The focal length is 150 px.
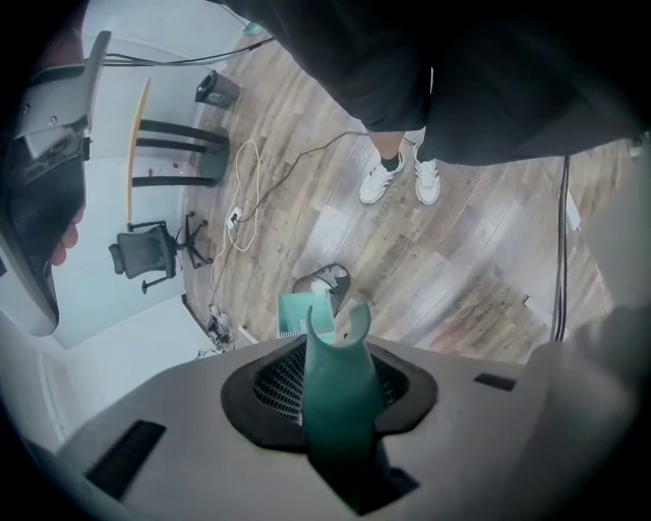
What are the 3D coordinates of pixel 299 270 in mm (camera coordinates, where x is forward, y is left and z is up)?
(986, 170, -63)

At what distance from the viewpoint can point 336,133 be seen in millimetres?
678

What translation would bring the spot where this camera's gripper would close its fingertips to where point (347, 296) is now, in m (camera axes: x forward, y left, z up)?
(0.790, -0.121, -0.164)

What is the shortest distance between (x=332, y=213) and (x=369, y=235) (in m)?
0.234

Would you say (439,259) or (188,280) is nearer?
(439,259)

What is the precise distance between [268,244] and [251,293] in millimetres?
525

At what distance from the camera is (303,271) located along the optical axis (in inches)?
38.45

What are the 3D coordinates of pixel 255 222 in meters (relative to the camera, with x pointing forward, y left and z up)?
(1.035, 0.504, 0.275)

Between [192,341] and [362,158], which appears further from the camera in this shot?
[192,341]

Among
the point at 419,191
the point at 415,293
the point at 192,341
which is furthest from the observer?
the point at 192,341

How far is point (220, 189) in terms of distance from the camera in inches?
44.22

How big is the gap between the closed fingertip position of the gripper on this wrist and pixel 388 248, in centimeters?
70.9

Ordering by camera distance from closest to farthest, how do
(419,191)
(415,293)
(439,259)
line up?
(419,191) → (439,259) → (415,293)

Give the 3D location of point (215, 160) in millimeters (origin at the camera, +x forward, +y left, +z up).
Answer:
(1065, 1001, 909)

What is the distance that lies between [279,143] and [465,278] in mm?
1308

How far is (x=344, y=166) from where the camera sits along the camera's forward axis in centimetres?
71.4

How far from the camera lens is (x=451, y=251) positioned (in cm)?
61.8

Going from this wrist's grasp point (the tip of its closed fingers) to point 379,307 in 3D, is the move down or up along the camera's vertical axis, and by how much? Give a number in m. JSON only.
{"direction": "down", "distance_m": 0.220}

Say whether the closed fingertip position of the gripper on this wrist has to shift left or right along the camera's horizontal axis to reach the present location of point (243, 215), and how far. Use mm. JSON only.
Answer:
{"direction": "left", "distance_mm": 635}

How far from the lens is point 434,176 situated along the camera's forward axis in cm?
51.1

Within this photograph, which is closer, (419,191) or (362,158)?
(419,191)

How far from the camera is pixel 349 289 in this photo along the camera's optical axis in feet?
2.904

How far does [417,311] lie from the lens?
75.2 centimetres

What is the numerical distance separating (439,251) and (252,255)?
122.2cm

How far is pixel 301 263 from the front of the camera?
38.02 inches

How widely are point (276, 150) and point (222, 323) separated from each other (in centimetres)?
192.2

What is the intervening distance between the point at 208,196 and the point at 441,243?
6.169ft
